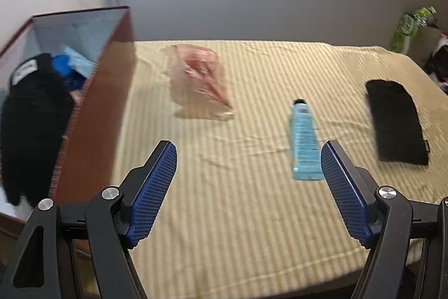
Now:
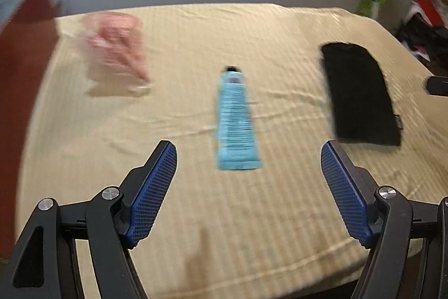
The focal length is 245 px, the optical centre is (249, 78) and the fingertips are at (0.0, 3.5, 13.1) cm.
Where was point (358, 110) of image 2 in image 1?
[395, 136]
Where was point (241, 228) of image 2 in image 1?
[312, 223]
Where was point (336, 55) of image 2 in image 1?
[377, 91]
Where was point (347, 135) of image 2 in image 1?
[386, 155]
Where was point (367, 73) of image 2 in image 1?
[402, 105]
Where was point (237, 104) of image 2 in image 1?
[306, 130]
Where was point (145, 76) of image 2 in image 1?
[229, 103]
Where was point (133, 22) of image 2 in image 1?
[215, 56]
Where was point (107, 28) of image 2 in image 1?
[198, 61]
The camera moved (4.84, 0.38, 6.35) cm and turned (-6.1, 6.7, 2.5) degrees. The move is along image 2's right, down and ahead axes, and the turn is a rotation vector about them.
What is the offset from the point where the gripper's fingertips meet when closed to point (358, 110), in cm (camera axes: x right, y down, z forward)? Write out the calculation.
In image 1: (395, 136)
Lens distortion: too large to triangulate
Depth by eye ≈ 25.4 cm
Right of the camera ≈ 12.3 cm
Down from the camera ≈ 3.6 cm
Offset = (right, down, depth) − fingertips = (12.3, 3.6, 25.4) − (0.0, 3.5, 13.1) = (12.3, 0.1, 12.3) cm
If I closed now, would that point be between the fingertips? no
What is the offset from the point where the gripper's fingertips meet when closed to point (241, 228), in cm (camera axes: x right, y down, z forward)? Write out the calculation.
In image 1: (312, 223)
Lens distortion: too large to triangulate
Depth by eye ≈ 16.3 cm
Right of the camera ≈ -0.6 cm
Down from the camera ≈ 11.5 cm
Offset = (right, down, depth) − fingertips = (-0.6, 11.5, 16.3) − (0.0, 3.5, 13.1) = (-0.6, 8.0, 3.2) cm
If I closed now, would that point be between the fingertips? no
